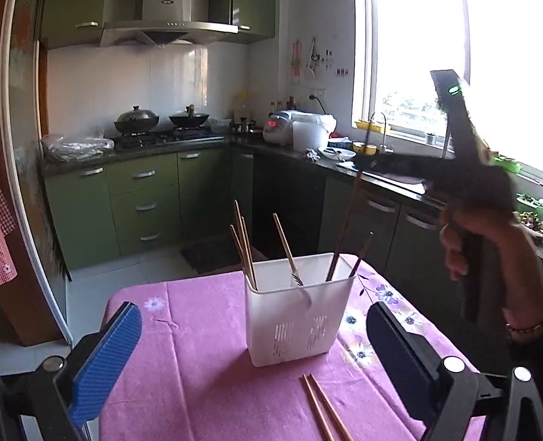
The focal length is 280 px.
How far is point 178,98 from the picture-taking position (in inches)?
82.02

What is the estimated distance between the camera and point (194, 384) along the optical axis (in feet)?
1.15

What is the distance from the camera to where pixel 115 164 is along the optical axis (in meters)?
1.50

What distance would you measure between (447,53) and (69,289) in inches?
108.44

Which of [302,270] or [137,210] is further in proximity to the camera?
[137,210]

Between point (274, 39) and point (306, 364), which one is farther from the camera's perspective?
point (274, 39)

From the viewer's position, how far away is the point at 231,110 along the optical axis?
7.962ft

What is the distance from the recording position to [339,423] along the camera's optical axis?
30.0 centimetres

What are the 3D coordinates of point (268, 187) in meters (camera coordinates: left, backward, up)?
(0.014, -1.678, 0.198)

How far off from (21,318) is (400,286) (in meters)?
1.78

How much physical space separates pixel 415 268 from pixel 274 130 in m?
1.15

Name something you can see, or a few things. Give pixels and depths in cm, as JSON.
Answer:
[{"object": "table", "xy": [210, 423], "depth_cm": 29.4}, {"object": "fork", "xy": [296, 279], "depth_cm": 38.4}, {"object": "white utensil holder", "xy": [300, 318], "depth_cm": 36.0}]

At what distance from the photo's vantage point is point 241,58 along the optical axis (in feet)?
7.51

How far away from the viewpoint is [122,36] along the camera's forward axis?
1446 millimetres

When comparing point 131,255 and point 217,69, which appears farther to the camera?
point 217,69

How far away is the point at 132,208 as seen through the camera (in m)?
1.67

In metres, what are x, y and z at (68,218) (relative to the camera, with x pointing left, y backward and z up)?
(1.254, -1.424, 0.022)

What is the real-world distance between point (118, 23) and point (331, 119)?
4.741 ft
